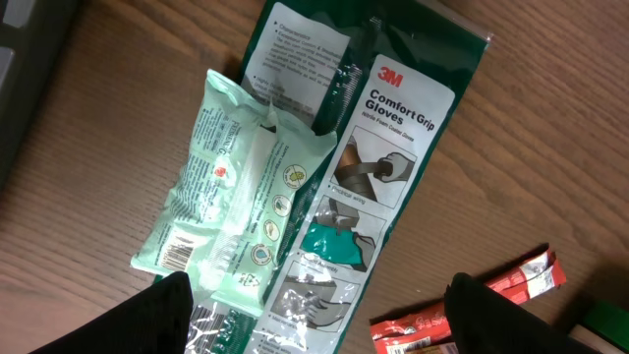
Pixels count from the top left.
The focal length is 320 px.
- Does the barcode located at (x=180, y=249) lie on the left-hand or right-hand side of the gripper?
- Left.
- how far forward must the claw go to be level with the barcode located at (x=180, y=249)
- 0.075 m.
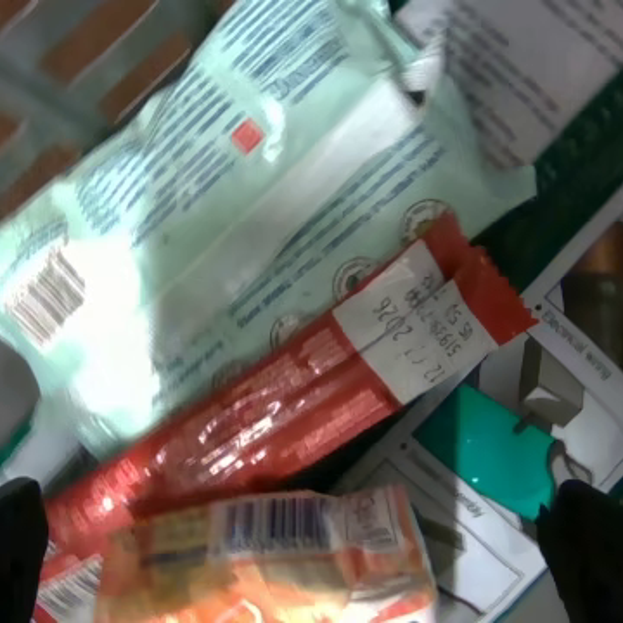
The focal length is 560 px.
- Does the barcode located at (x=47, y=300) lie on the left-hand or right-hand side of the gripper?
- Left.
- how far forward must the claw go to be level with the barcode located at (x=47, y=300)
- 0.048 m.
